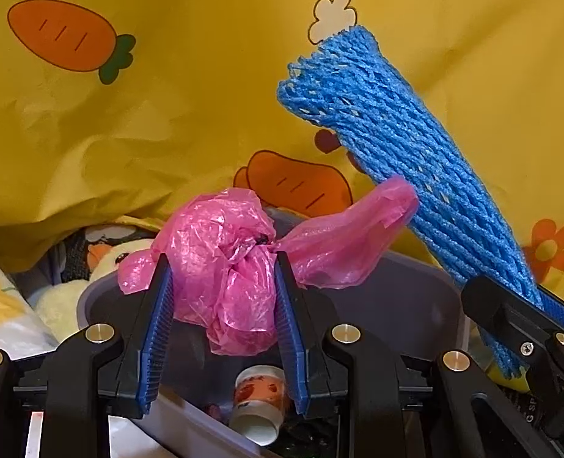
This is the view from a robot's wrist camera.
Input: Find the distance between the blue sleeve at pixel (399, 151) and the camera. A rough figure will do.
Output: approx. 6 in
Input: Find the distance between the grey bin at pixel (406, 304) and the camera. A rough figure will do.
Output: approx. 13 in
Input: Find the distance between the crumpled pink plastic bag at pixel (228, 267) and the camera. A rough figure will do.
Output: approx. 4 in
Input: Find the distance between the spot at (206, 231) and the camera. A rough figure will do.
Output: approx. 4 in
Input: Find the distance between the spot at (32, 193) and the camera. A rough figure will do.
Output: approx. 15 in
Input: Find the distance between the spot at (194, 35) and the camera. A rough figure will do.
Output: approx. 16 in
